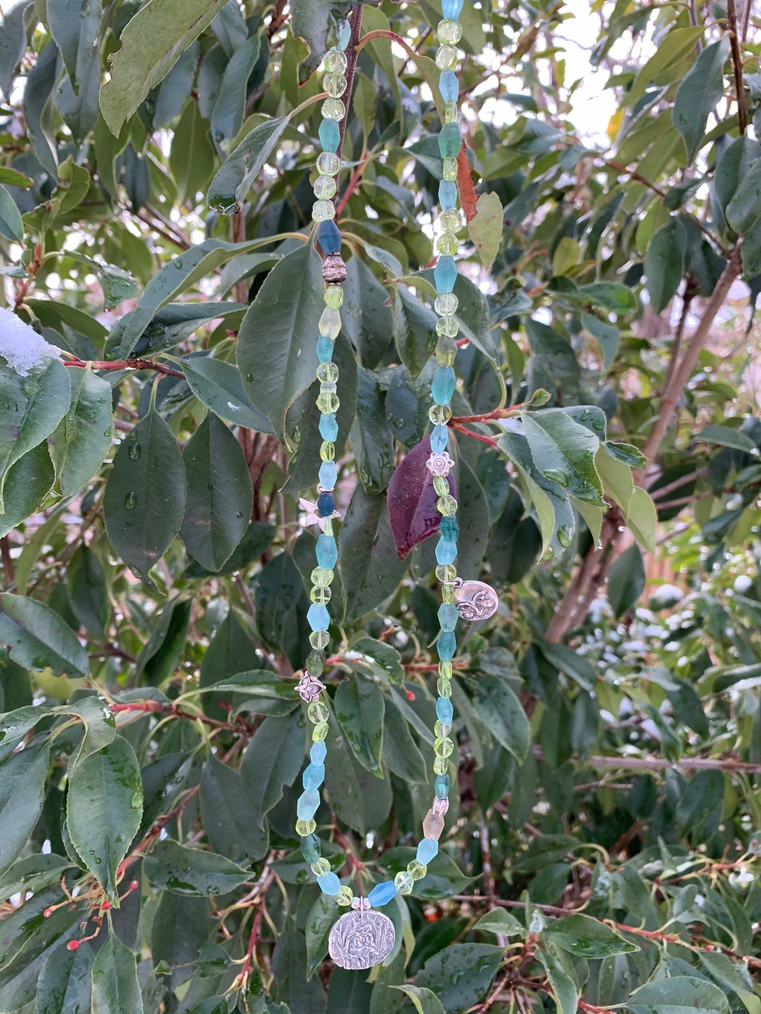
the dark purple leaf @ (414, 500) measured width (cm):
2.5
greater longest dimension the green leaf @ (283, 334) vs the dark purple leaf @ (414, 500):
green leaf
